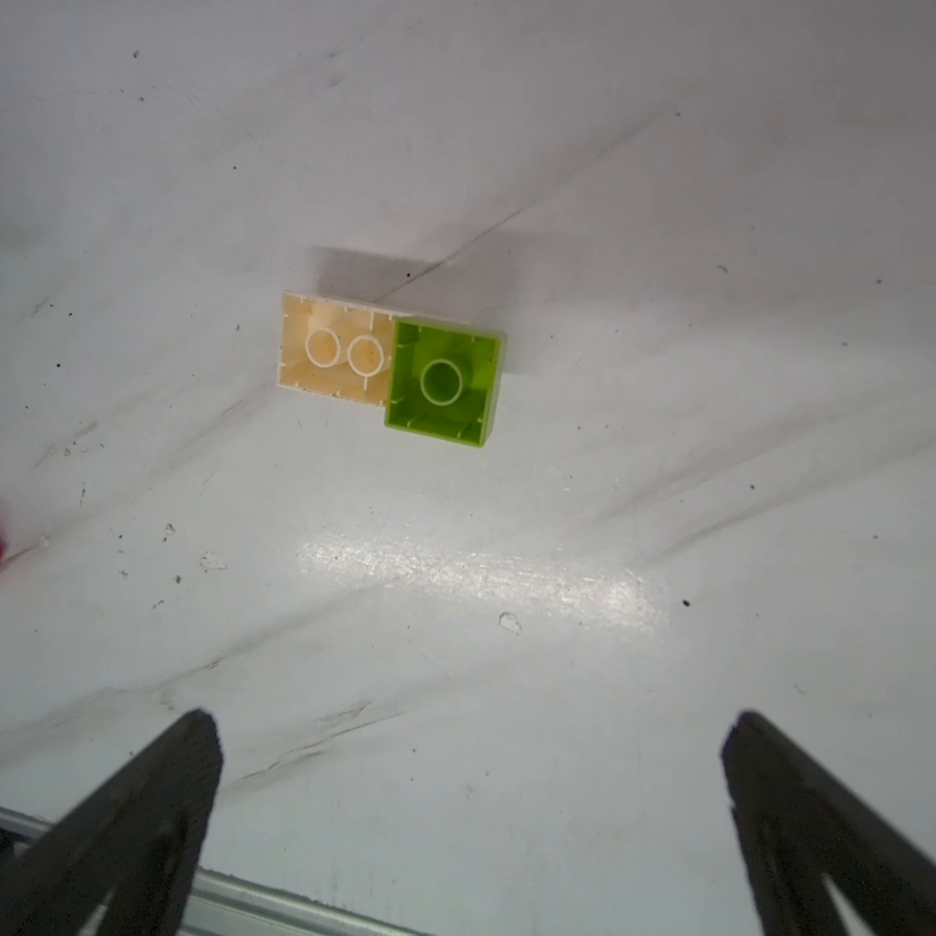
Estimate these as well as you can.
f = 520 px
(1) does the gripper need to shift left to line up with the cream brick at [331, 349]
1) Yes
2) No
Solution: 1)
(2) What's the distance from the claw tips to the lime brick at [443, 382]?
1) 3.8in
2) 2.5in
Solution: 1)
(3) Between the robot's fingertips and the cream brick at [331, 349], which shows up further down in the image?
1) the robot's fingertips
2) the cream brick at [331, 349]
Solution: 1)
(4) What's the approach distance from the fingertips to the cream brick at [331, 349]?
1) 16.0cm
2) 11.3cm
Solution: 2)
